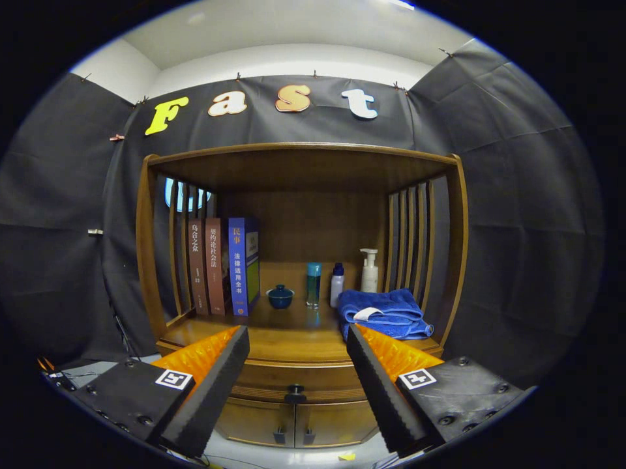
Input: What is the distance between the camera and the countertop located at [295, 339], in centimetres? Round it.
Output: around 36 centimetres
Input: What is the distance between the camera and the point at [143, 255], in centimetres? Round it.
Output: around 27 centimetres
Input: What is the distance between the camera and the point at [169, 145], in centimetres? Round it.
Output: around 89 centimetres
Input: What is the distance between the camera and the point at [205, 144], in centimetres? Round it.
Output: around 91 centimetres
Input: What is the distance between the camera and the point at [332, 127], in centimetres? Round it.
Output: around 93 centimetres
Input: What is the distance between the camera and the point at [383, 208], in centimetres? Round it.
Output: around 62 centimetres
